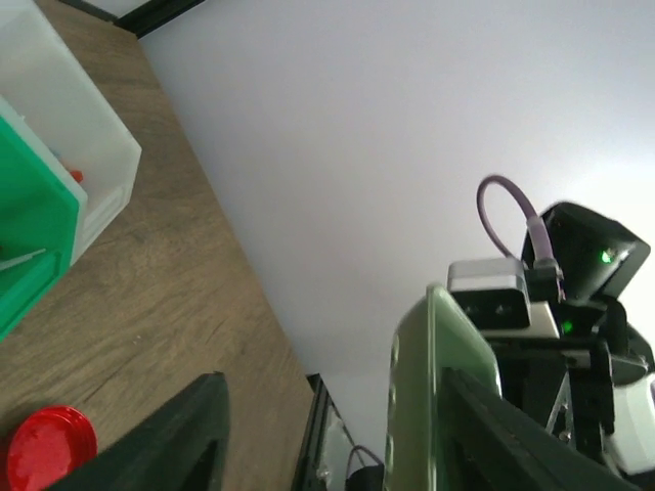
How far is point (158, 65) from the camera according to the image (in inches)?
27.73

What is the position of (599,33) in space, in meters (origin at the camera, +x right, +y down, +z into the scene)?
(0.423, -0.342, 0.628)

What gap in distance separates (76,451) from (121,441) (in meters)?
0.301

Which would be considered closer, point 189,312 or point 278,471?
point 189,312

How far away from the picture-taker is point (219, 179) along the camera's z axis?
742 mm

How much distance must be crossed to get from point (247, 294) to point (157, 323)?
24.1 centimetres

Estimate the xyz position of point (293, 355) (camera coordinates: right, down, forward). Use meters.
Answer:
(-0.072, 0.200, 0.753)

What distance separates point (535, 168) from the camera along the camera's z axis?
0.690m

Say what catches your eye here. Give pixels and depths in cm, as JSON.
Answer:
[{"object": "white bin", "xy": [72, 134], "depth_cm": 36.5}]

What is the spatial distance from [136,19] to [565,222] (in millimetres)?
727

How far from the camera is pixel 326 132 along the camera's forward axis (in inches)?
27.85

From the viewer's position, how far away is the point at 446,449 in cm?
8.9

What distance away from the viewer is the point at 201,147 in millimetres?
731

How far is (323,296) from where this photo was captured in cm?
78.6

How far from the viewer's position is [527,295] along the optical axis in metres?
0.222

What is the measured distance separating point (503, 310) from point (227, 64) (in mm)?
649

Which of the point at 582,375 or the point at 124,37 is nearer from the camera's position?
the point at 582,375

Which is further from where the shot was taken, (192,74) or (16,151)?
(192,74)
